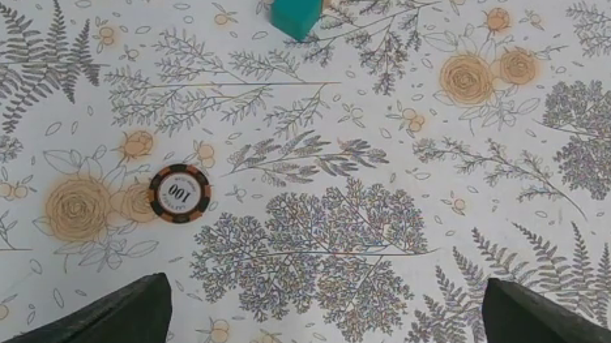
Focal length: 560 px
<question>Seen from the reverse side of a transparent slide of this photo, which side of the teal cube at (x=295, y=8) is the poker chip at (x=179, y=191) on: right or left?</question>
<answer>Right</answer>
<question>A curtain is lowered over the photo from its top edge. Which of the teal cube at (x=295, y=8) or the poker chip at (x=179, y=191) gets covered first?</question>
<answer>The teal cube</answer>
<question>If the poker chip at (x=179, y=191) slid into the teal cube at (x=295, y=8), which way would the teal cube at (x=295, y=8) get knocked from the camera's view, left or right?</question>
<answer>Right</answer>
